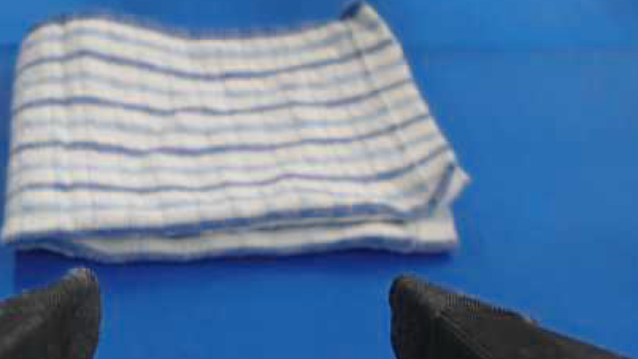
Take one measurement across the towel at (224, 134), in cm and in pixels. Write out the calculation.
True size ≈ 18.2 cm
Endpoints: (10, 142), (438, 127)
Size in the image = √((438 - 10)² + (142 - 127)²) = 428 px
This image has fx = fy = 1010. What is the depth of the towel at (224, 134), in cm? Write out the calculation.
Depth = focal length × true size / size in the image = 1010 × 18.2 / 428 = 42.9 cm
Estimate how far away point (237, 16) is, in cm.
52.1
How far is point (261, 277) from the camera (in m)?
0.391
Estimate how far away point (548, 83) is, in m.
0.497
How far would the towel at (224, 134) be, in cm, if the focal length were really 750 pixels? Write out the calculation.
Depth = focal length × true size / size in the image = 750 × 18.2 / 428 = 31.9 cm
